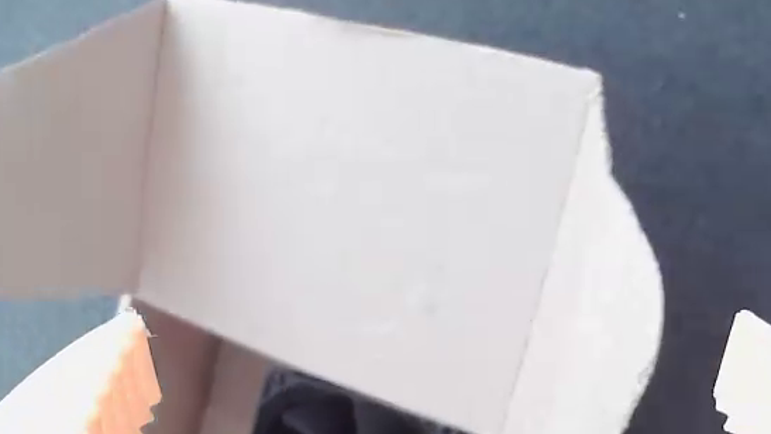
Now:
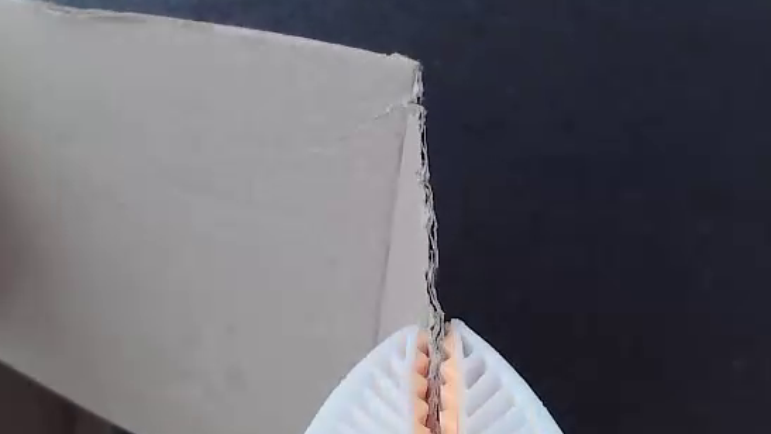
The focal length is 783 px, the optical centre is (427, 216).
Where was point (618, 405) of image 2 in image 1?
[685, 382]
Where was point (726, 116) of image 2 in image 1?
out of view
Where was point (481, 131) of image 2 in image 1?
hidden
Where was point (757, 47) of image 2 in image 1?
out of view
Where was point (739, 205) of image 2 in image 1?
out of view
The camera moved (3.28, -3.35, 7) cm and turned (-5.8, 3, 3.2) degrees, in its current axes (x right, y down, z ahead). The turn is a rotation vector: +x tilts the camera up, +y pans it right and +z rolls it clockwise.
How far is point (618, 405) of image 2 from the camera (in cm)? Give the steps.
In image 1: (685, 382)
Lens distortion: too large to triangulate
Estimated depth ≈ 26.7 cm
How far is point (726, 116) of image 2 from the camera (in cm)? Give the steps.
In image 1: out of view, so can't triangulate
Estimated depth ≈ 26.2 cm
